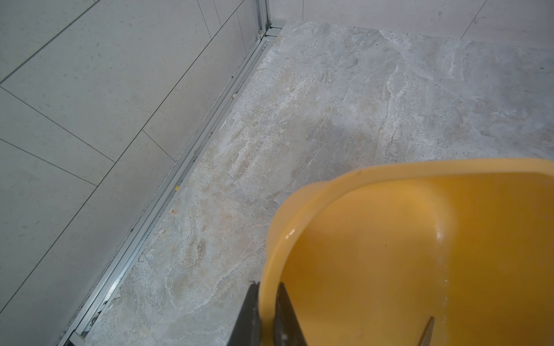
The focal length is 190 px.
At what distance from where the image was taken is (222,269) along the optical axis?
233 millimetres

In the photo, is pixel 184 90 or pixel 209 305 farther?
pixel 184 90

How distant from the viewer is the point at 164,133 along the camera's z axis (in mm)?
317

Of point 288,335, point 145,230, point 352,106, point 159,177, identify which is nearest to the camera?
point 288,335

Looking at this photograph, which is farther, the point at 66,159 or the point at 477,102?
the point at 477,102

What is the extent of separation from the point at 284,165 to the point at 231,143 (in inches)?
3.73

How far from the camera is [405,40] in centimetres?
34.5

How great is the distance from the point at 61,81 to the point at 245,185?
219mm

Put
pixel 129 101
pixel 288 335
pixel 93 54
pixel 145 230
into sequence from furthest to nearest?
pixel 145 230
pixel 129 101
pixel 93 54
pixel 288 335

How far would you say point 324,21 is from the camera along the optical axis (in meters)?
0.399

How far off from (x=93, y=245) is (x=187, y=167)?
0.159 m

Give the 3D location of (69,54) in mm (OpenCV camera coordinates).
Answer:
(-204, -121, 198)

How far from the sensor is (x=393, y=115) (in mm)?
285

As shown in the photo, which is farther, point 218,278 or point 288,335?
point 218,278

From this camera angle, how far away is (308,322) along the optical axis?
0.430ft

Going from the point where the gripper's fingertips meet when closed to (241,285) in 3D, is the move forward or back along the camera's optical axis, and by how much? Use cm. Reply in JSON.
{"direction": "forward", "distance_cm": 12.8}

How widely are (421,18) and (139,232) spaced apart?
0.577m

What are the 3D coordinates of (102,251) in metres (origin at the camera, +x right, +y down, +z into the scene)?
(-0.241, 0.094, 0.279)

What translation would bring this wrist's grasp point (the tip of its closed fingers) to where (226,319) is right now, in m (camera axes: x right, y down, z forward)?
(-0.047, 0.090, 0.116)

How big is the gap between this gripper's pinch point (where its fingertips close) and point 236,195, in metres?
0.183

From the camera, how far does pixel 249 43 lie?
0.432 metres

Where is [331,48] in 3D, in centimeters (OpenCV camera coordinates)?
(11.7, -23.5, 36.4)

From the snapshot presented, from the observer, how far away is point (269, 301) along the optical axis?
0.071m

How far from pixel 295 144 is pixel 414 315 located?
8.52 inches

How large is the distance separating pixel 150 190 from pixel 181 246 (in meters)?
0.125

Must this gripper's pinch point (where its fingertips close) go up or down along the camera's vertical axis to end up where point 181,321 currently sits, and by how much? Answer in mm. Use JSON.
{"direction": "down", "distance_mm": 96}

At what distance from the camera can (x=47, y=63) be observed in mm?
186
